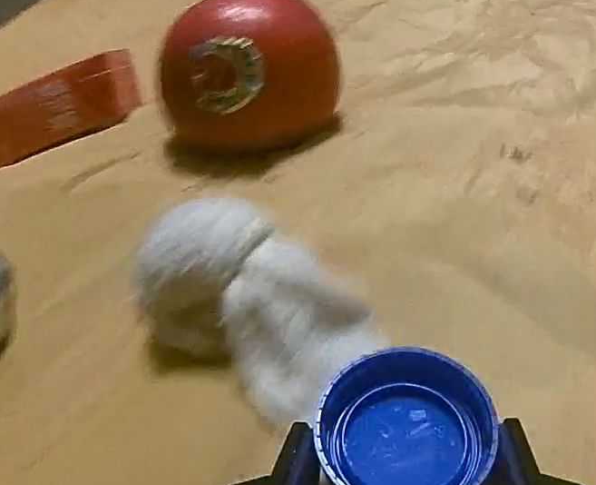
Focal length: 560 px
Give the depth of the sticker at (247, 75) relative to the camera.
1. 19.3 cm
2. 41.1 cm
1
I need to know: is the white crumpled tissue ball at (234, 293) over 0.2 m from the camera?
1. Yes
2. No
2
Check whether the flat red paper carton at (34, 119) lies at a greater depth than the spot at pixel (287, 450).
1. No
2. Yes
2
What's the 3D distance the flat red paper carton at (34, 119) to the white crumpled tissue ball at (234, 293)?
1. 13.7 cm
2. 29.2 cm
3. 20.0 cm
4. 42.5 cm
3
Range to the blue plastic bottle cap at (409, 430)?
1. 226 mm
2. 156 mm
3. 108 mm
3
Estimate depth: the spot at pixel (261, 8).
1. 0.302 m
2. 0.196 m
2
